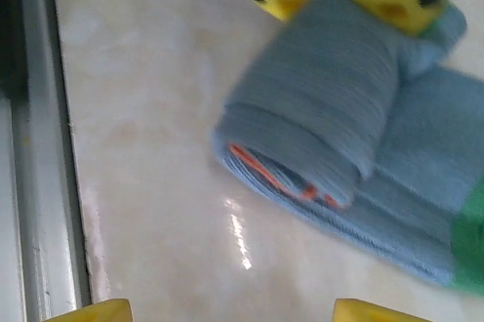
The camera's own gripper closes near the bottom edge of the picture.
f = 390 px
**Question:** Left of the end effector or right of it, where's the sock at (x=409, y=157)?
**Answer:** right

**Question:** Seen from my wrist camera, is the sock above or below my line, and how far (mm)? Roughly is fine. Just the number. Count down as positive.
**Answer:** -18

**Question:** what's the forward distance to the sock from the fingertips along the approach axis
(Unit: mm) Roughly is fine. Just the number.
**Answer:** 56

